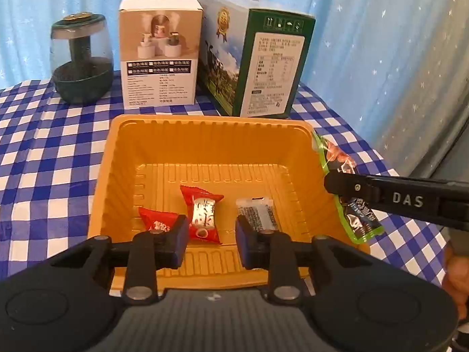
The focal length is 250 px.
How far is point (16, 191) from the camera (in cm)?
26.9
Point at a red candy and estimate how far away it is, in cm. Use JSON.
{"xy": [200, 202], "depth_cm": 26.1}
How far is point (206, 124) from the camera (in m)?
0.317
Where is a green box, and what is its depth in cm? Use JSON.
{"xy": [254, 44], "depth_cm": 33.1}
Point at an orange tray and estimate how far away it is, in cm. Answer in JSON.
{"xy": [236, 158], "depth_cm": 35.2}
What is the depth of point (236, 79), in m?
0.370
